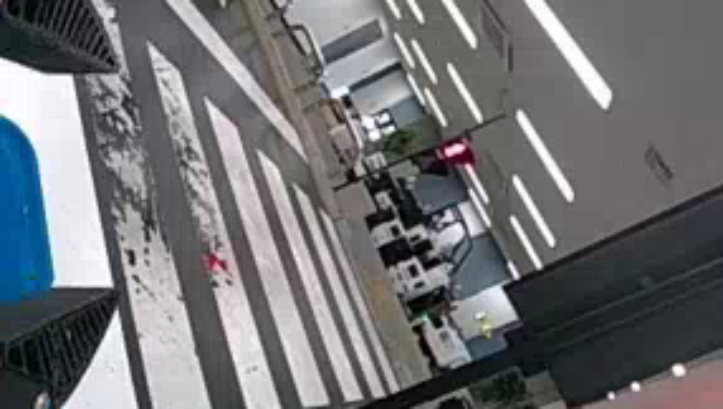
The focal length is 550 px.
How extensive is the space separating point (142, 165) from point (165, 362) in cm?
93.9

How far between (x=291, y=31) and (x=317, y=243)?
337.9 centimetres

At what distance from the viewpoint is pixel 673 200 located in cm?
414.9

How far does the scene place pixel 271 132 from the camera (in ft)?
18.638

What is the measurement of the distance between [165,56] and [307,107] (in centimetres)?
420.0

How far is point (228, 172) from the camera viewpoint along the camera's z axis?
360.3cm

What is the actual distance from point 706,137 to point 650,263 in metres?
2.351

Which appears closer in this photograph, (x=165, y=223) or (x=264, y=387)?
(x=165, y=223)

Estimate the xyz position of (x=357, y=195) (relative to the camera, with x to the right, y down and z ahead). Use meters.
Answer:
(-0.075, -0.124, 7.428)

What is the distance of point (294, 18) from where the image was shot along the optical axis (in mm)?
7326

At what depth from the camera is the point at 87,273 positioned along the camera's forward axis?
48.4 centimetres

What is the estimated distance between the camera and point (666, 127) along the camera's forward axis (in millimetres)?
3742

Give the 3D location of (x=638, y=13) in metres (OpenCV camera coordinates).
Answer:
(1.632, -1.140, 3.387)

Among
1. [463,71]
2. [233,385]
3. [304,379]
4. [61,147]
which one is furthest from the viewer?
[463,71]

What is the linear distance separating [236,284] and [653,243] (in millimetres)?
2036

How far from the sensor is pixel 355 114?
7.602 metres

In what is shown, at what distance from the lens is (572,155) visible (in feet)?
18.812

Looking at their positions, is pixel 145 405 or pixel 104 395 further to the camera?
pixel 145 405

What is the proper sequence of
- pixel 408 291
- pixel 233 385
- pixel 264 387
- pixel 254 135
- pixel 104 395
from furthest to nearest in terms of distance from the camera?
pixel 408 291, pixel 254 135, pixel 264 387, pixel 233 385, pixel 104 395

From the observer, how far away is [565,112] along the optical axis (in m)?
5.351

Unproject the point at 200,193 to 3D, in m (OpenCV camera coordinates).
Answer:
(-0.898, -0.063, 2.985)

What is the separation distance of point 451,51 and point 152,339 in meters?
5.952

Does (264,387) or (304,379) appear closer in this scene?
(264,387)
